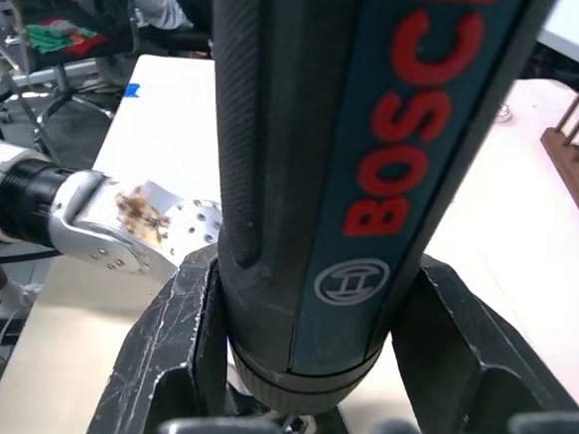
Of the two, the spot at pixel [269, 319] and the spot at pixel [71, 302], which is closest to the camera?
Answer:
The spot at pixel [269, 319].
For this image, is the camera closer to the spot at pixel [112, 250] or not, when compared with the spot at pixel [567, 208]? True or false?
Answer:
True.
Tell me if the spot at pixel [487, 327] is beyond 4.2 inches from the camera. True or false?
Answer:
False.
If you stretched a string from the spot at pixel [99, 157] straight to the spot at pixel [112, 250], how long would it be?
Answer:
9.7 inches.
